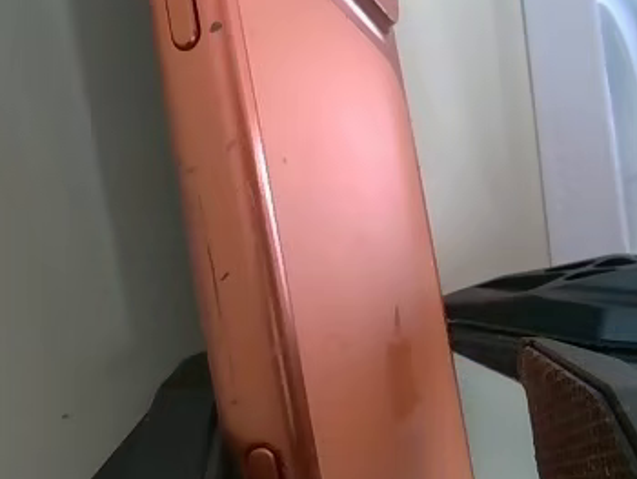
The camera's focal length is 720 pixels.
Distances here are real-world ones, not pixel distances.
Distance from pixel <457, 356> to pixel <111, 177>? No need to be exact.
approx. 101 mm
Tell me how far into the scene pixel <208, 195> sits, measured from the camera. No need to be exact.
approx. 75 mm
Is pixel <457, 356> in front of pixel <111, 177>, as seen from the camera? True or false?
false
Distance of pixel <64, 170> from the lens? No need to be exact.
approx. 84 mm
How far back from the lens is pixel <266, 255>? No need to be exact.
approx. 74 mm
